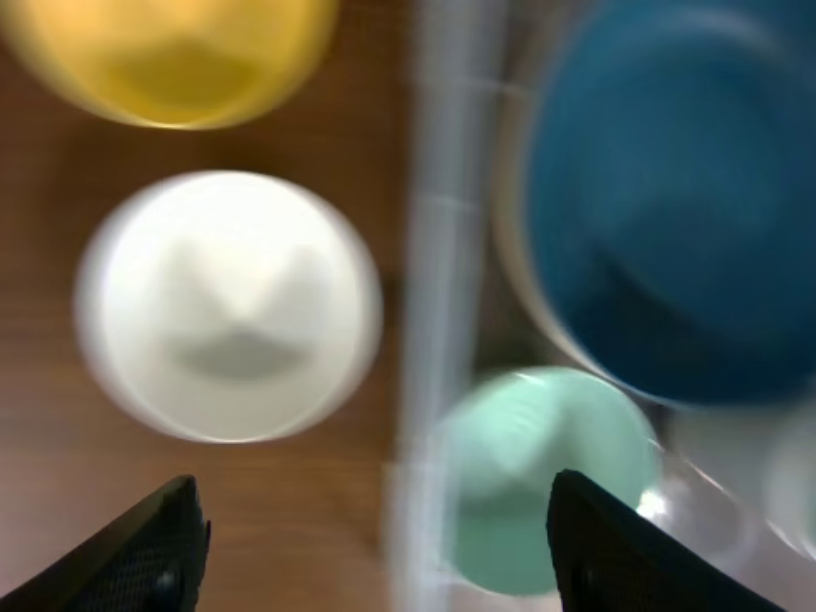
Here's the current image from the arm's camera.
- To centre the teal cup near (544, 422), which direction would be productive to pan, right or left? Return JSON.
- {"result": "right"}
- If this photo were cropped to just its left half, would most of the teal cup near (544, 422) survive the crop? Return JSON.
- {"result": "no"}
